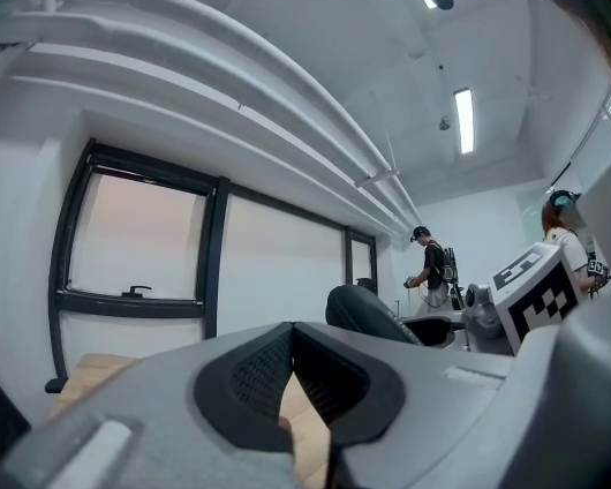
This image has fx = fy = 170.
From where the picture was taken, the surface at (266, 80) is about two feet away.
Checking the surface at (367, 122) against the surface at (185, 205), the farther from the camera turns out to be the surface at (367, 122).
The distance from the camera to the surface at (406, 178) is twelve feet.
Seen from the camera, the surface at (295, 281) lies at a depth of five feet.
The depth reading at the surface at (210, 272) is three feet.
